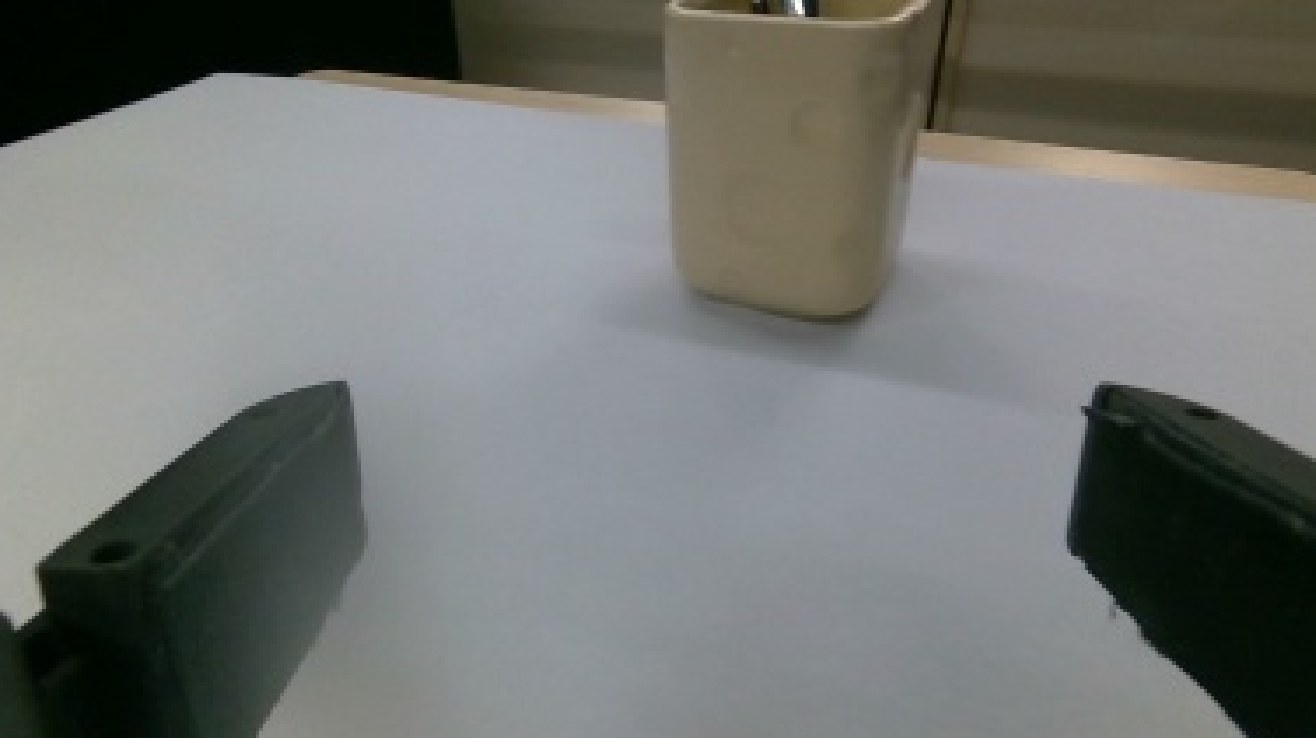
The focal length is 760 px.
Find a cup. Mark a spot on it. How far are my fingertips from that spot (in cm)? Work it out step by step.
Where the fingertips would meet: pixel (706, 402), depth ≈ 11.2 cm
Cup: pixel (792, 89), depth ≈ 23.8 cm
Forward = object depth - fingertip depth = 23.8 - 11.2 = 12.6 cm
Right of the fingertips ≈ 3.7 cm
Down from the fingertips ≈ -9.1 cm
Total distance = √(forward² + right² + down²) = √(12.6² + 3.7² + (-9.1)²) = 16.0 cm
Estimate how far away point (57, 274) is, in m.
0.358
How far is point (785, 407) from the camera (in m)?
0.250
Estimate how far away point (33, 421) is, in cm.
26.7
